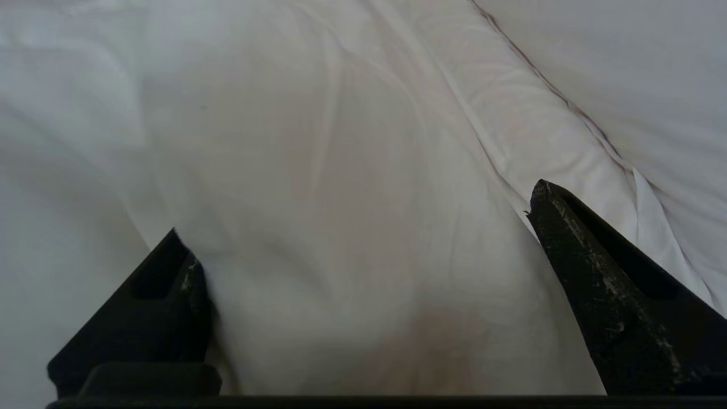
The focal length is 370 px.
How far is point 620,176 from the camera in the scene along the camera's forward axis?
377 mm

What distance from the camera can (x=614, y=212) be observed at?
36.5cm

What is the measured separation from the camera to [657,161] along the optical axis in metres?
0.359

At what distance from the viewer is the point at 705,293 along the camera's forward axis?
32.9cm

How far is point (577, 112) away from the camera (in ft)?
1.435

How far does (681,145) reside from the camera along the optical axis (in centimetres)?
35.1

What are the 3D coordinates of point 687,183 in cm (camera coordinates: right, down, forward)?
(30.1, -2.1, 33.8)

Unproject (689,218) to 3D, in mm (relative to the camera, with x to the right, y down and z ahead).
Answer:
(297, 13, 332)

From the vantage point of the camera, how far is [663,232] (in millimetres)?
344

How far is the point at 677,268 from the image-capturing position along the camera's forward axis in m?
0.333

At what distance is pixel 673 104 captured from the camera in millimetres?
365
